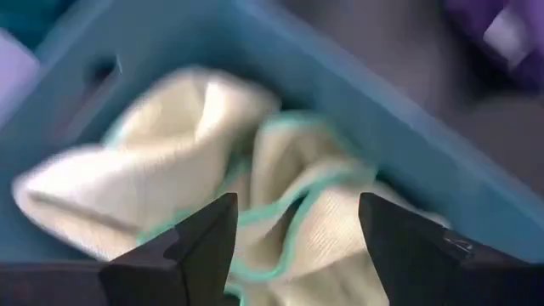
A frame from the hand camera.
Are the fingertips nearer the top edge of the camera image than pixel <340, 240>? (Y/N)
Y
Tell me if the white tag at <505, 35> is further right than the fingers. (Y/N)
Y
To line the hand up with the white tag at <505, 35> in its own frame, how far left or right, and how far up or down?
Right: 16.8 centimeters, up: 7.1 centimeters
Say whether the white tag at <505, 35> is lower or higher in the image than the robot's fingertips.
Higher
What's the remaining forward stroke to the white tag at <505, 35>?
About 13.5 centimeters
